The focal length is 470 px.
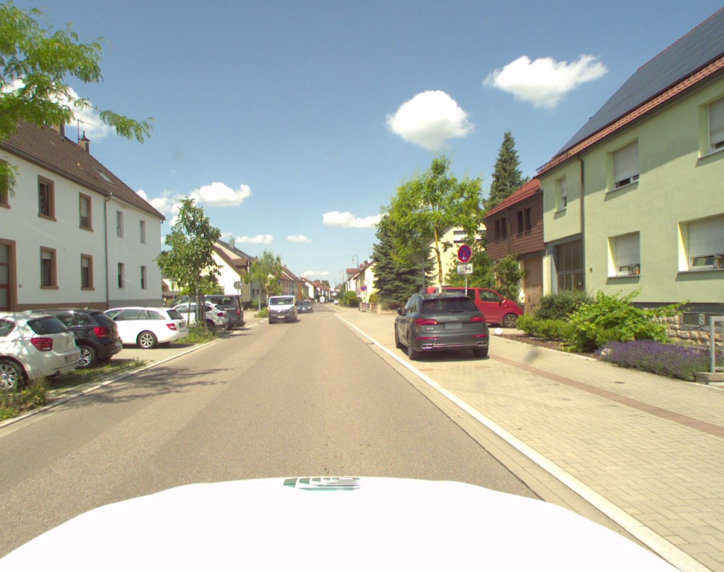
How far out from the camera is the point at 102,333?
10.8 meters

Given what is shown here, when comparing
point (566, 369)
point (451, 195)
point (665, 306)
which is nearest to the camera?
point (566, 369)

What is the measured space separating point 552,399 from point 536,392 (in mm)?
426

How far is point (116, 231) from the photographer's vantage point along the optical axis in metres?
26.6

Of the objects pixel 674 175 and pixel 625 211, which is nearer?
pixel 674 175

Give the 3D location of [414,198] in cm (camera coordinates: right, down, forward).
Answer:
(172, -296, 1656)

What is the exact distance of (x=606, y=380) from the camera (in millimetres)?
8476

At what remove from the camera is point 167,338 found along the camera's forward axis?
1557 centimetres

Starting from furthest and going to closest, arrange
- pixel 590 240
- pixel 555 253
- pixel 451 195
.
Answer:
pixel 555 253
pixel 590 240
pixel 451 195

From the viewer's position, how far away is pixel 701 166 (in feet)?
44.2

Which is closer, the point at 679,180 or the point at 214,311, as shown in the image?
the point at 679,180

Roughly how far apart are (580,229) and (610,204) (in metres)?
2.06

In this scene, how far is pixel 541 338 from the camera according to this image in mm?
16482

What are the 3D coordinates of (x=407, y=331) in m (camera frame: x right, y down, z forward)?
(1.11, 1.17, 12.35)

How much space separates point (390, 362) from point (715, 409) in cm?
637

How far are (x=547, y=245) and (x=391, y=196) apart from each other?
8.44 m

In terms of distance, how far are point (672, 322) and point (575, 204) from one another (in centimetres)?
667

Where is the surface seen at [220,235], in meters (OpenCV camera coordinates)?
(-6.14, -2.15, 19.80)

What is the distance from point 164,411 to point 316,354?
23.1 ft

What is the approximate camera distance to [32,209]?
1850 centimetres

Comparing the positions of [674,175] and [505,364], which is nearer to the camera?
[505,364]

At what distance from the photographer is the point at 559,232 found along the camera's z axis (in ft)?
69.1

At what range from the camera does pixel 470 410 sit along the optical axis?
6.47 meters
